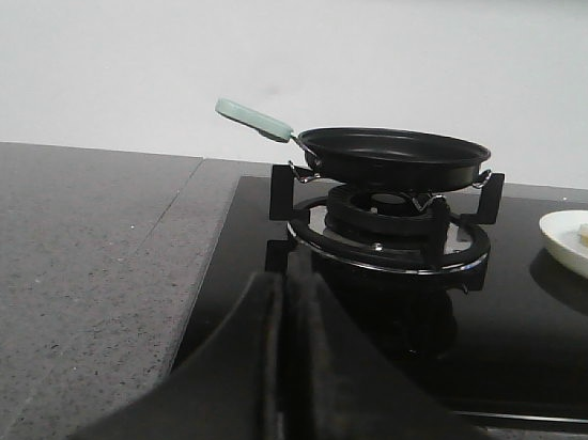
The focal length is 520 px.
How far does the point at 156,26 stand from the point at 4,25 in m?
0.197

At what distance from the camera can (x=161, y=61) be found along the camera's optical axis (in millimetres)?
694

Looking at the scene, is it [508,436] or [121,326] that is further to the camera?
[121,326]

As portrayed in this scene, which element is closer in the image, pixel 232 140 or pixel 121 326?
pixel 121 326

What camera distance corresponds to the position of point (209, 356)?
8.5 centimetres

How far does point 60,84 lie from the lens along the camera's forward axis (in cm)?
70.4

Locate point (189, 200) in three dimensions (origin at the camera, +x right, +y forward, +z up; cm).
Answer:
(-11.0, 55.4, 2.1)

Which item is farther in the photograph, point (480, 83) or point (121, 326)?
point (480, 83)

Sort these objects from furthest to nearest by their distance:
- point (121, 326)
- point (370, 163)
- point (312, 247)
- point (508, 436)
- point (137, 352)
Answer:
point (312, 247) > point (370, 163) > point (121, 326) > point (137, 352) > point (508, 436)

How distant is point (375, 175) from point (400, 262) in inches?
2.83

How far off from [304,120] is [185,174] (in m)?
0.187

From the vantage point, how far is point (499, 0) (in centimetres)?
67.2

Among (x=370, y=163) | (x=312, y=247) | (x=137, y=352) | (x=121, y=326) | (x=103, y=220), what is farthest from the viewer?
(x=103, y=220)

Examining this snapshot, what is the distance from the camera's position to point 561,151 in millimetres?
741

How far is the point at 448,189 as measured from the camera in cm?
38.4

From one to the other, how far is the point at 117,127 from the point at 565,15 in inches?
24.35

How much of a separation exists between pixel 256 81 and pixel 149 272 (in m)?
0.397

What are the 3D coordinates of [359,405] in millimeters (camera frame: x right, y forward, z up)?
(9, 70, -24)

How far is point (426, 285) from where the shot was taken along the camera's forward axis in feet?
1.287

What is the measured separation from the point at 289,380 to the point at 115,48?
26.80 inches

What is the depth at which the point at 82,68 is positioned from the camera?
696mm

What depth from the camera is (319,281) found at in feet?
0.384

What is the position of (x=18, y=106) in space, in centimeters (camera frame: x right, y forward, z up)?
(-37.6, 71.3, 15.6)
